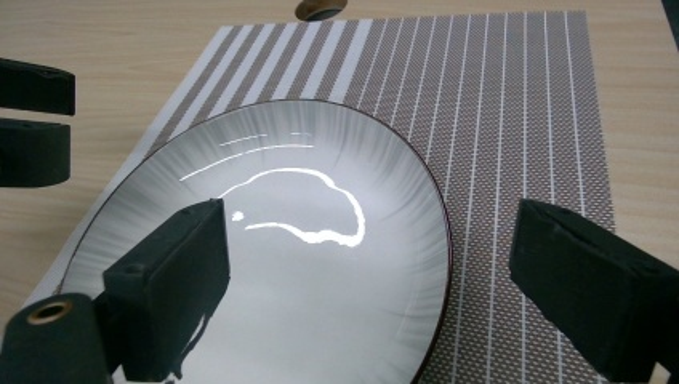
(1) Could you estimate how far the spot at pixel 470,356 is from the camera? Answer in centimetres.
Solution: 14.2 cm
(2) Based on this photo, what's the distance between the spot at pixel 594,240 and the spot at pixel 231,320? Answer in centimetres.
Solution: 15.5 cm
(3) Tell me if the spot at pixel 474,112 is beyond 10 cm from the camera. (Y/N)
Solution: Y
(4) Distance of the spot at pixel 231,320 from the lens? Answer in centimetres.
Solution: 17.1 cm
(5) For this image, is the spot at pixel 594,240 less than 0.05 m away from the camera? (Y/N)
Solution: N
